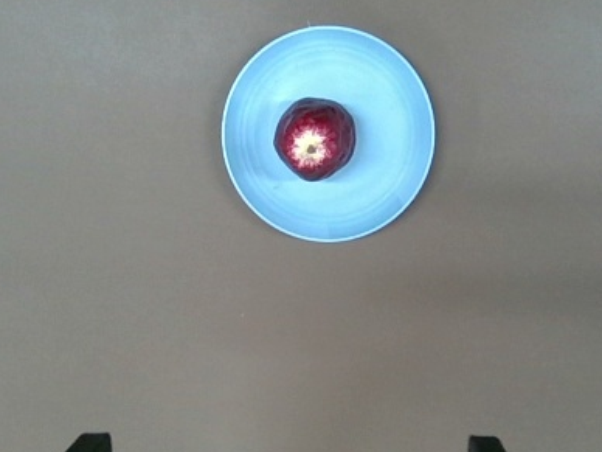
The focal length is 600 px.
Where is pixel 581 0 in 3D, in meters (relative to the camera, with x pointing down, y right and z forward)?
(-0.208, 0.258, 0.547)

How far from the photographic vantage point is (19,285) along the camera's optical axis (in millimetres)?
641

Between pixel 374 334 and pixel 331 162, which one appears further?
pixel 374 334

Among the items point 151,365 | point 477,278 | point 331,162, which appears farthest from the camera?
point 151,365

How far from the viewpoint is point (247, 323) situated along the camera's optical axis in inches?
24.99

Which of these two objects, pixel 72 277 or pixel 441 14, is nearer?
pixel 441 14

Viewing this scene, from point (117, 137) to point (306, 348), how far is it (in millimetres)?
288

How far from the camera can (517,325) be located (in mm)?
616

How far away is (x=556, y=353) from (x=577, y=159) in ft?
0.671

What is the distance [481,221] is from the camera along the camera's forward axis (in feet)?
1.955

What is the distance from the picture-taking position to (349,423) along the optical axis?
651mm

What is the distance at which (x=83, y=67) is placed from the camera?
0.590 m

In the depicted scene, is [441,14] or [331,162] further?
[441,14]

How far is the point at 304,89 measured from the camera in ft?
1.891

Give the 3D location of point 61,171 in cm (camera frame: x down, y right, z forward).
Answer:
(-5.4, -23.9, 61.3)

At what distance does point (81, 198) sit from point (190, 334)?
0.586 ft

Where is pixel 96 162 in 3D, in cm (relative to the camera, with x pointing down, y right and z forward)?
(-6.3, -20.2, 60.8)

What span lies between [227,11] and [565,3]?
1.029 feet

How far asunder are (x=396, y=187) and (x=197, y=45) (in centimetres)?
23.2

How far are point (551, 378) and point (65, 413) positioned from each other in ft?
1.747

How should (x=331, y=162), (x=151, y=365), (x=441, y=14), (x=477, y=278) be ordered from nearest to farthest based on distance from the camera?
(x=331, y=162), (x=441, y=14), (x=477, y=278), (x=151, y=365)

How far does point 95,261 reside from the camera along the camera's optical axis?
2.069 feet

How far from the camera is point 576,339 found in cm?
61.5
